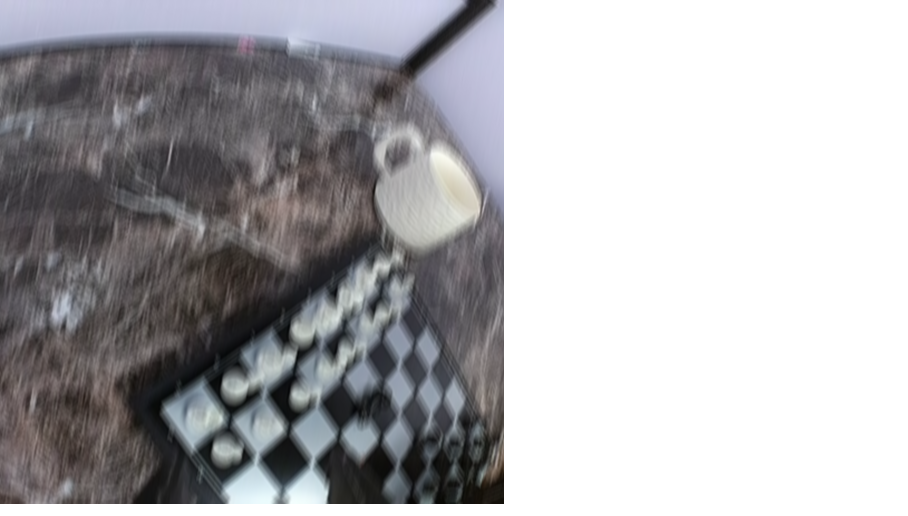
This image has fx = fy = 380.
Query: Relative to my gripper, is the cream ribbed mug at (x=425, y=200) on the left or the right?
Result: right
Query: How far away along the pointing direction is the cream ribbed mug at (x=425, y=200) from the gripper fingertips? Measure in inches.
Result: ~11.4 inches
